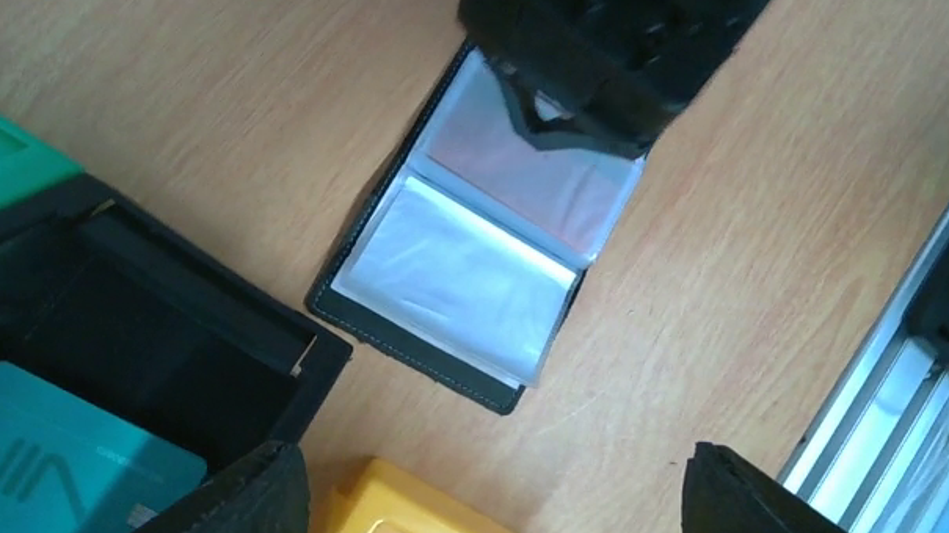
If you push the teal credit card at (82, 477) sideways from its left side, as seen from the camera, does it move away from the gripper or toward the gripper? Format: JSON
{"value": "toward the gripper"}
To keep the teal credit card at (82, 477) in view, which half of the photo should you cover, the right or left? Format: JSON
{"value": "right"}
